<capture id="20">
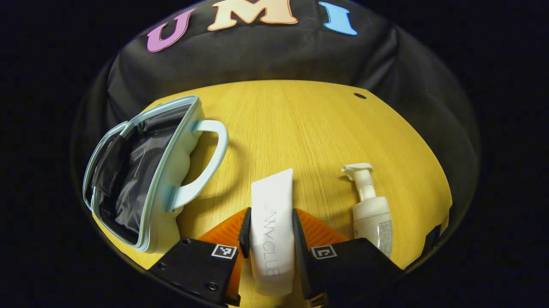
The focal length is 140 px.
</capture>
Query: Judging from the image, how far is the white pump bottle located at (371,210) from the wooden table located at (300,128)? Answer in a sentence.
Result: It comes to 20.0 cm.
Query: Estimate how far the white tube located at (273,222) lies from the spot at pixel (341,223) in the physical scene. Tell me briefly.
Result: ~8.7 cm
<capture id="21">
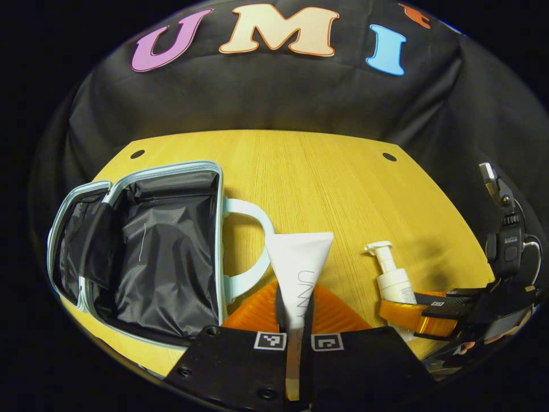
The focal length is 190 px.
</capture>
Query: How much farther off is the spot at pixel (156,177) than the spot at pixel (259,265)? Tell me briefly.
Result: 9.1 cm, approximately.
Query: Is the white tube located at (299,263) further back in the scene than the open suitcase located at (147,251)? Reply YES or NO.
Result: NO
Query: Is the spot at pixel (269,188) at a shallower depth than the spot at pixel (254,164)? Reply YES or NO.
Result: YES
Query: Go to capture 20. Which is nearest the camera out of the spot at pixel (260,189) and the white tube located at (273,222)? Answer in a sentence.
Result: Pretty sure it's the white tube located at (273,222).
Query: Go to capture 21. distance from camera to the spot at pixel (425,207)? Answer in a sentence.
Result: Its depth is about 34.1 cm.
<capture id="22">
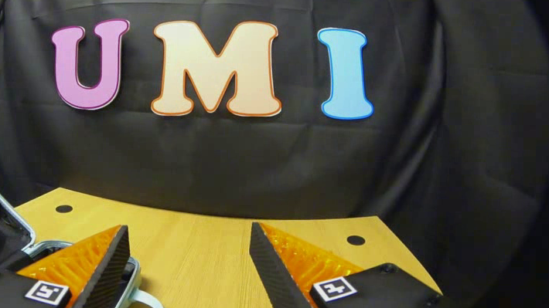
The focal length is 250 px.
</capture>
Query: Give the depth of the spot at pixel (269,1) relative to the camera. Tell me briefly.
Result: Maybe 65.3 cm.
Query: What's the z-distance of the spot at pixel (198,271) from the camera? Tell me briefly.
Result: 47.1 cm, roughly.
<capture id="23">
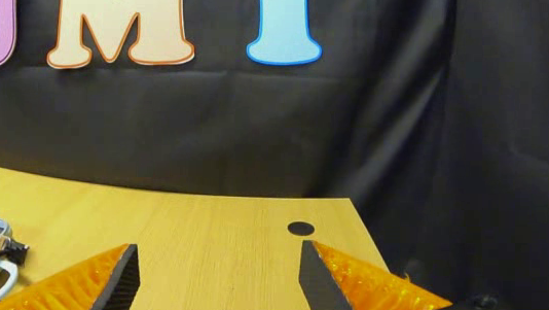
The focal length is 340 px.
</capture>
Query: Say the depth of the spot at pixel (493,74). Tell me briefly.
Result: Roughly 61.1 cm from the viewpoint.
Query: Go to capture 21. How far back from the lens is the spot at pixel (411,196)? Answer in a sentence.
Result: It's roughly 36.8 cm from the lens.
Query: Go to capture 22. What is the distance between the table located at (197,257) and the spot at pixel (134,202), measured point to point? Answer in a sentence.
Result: It's about 35.8 cm.
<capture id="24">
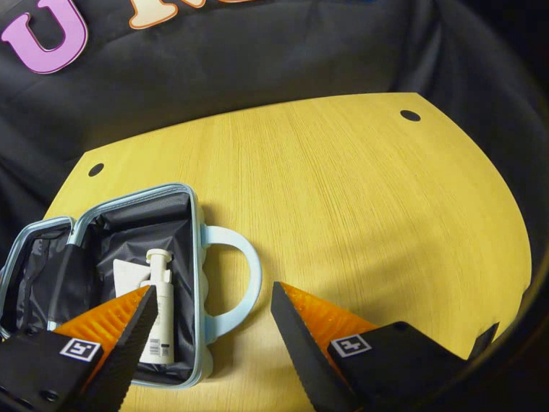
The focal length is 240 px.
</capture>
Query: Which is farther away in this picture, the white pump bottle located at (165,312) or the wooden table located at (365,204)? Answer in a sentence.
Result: I think the wooden table.
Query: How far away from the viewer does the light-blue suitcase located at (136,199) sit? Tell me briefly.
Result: Around 32.1 cm.
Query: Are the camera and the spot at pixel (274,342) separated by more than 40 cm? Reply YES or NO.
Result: NO
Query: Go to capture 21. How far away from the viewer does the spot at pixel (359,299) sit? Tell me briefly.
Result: 20.5 cm or so.
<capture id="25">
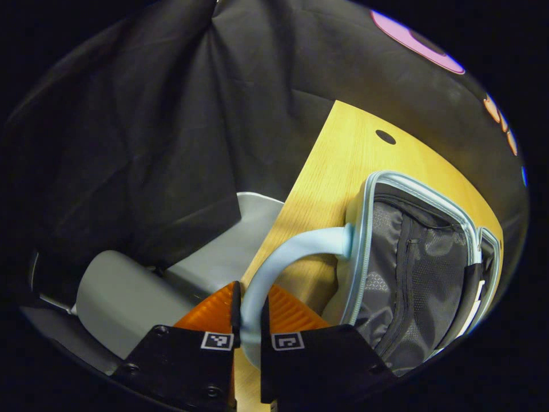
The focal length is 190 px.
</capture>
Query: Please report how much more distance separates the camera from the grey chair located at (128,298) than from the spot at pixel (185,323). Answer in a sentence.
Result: My estimate is 20.8 cm.
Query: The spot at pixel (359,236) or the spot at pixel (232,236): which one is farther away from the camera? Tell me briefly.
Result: Farther: the spot at pixel (232,236)
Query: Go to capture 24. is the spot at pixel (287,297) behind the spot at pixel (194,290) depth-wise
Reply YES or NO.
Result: NO
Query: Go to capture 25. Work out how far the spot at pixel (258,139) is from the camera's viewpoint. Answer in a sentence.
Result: The spot at pixel (258,139) sits about 64.9 cm away.
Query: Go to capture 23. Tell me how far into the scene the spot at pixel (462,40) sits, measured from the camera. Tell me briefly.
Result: Somewhere near 68.9 cm.
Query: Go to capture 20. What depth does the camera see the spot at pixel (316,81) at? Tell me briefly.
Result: Depth: 50.5 cm.
